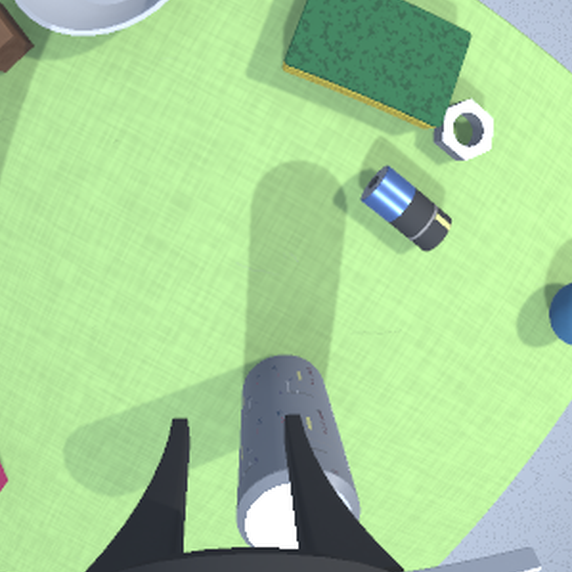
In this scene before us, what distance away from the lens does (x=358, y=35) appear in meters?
0.257

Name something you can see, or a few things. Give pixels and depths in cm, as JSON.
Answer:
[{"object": "nut", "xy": [477, 125], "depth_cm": 29.0}, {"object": "can", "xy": [264, 448], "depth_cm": 22.1}, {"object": "sponge", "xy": [377, 50], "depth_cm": 25.9}, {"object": "battery", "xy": [406, 209], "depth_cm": 28.2}]

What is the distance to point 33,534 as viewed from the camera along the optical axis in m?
0.353

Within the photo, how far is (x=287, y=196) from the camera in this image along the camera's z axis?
30.2cm

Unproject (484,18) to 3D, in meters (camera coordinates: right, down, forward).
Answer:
(0.130, -0.167, 0.282)

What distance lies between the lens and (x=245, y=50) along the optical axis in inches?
11.02

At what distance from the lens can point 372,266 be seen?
0.316m

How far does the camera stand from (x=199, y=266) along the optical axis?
309 mm

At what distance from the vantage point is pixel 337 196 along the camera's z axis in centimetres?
30.4

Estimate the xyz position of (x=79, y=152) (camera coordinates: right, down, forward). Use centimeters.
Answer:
(-12.4, -8.1, 28.7)

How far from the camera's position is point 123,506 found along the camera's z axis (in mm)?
348
